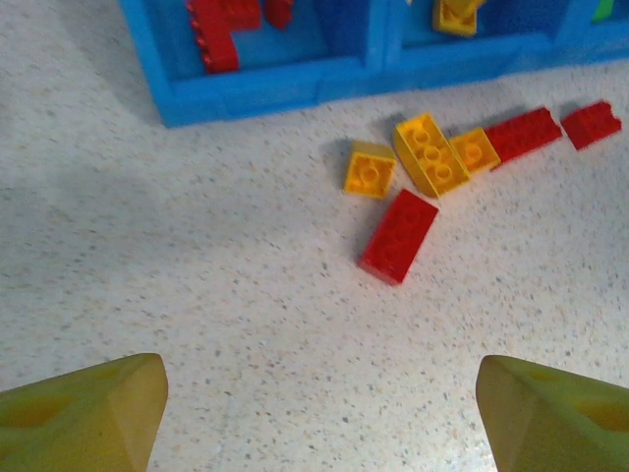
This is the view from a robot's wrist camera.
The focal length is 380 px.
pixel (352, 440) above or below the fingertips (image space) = below
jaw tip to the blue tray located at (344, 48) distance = 25.8 centimeters
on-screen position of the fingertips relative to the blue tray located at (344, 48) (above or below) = below
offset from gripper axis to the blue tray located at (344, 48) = right: 1.6 centimeters, then up: 6.8 centimeters
